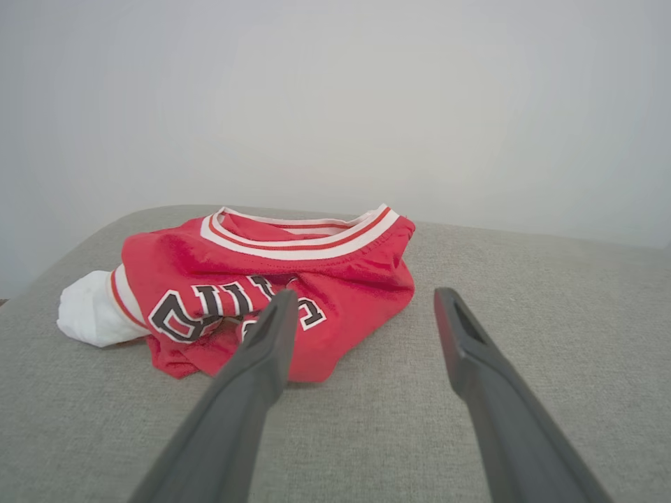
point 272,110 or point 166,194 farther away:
point 166,194
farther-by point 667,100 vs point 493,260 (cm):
14.0
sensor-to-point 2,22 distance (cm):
50.5
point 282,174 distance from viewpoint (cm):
60.6
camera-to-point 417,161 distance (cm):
58.0
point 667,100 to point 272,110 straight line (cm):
65.6
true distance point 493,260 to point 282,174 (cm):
39.1
